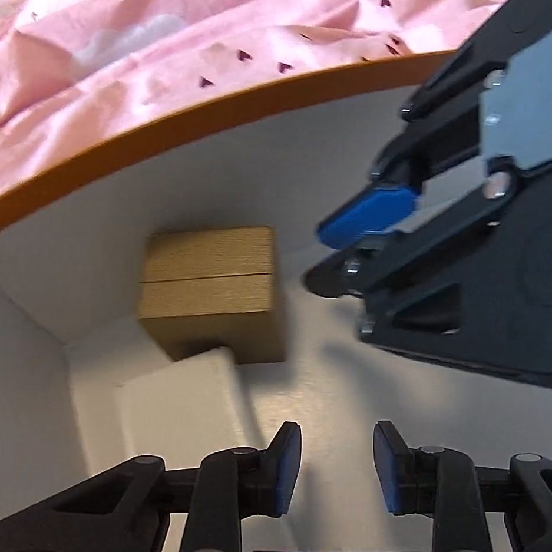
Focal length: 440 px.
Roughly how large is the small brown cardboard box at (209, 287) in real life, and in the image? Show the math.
Real span: about 5.2 cm
Opposite edges: (206, 231), (213, 347)
Span in the image = sqrt((213 - 206)^2 + (347 - 231)^2) = 116 px
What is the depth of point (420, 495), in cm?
9.8
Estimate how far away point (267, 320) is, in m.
0.177
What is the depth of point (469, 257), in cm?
9.0
